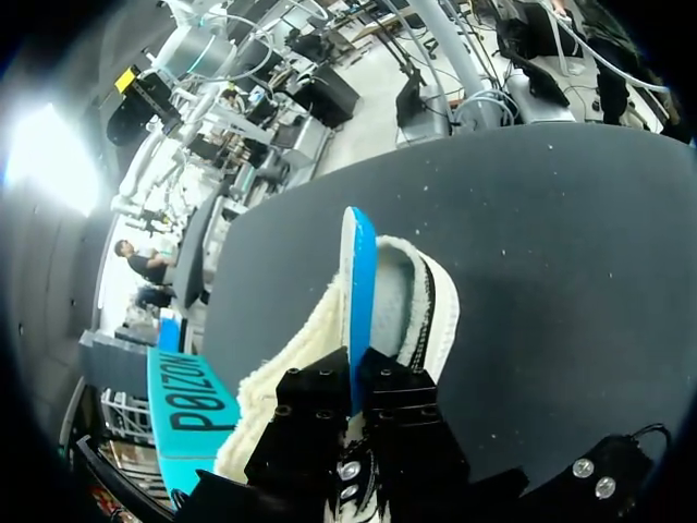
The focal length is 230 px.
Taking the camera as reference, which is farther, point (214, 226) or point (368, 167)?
point (214, 226)

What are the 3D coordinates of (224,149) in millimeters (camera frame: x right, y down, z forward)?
(-1995, -1816, 2774)

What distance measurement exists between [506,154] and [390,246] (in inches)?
5.43

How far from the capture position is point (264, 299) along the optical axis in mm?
317

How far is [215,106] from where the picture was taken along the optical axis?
4.074 feet

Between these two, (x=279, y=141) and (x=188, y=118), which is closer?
(x=188, y=118)

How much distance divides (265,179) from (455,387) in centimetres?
240.1

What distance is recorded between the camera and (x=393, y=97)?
4.923 ft

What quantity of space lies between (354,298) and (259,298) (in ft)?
0.879

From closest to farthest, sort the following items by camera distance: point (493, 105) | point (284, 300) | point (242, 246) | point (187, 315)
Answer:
point (284, 300) → point (242, 246) → point (493, 105) → point (187, 315)

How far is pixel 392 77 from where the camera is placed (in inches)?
63.55

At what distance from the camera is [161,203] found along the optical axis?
1.965 meters

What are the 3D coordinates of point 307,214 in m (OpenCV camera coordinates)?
(-0.065, -0.074, 0.305)

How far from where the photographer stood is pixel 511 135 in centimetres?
14.6

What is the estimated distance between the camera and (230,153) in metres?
2.870

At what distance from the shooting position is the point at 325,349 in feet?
0.411

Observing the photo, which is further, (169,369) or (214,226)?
(214,226)

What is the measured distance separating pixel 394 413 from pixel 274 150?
7.870 feet

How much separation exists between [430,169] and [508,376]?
0.185 meters

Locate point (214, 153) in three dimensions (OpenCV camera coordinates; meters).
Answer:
(-2.132, -1.742, 2.678)

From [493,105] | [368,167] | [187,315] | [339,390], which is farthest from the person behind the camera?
[187,315]

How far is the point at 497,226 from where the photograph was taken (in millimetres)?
143

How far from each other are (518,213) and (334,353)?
15.5 cm
